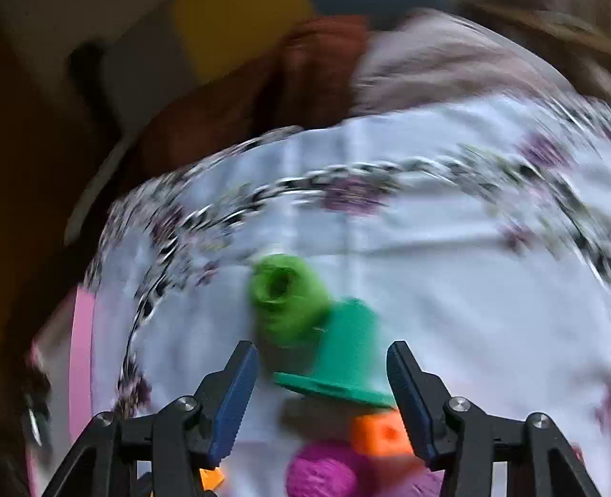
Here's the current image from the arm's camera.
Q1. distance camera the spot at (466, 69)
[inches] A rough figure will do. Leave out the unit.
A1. 13

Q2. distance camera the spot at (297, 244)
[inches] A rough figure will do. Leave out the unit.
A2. 10

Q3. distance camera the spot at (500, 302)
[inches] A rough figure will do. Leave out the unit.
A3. 6

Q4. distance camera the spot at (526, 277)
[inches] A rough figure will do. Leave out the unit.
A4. 6

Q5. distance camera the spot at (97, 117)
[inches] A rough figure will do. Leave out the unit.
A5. 34

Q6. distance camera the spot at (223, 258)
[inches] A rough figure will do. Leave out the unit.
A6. 10

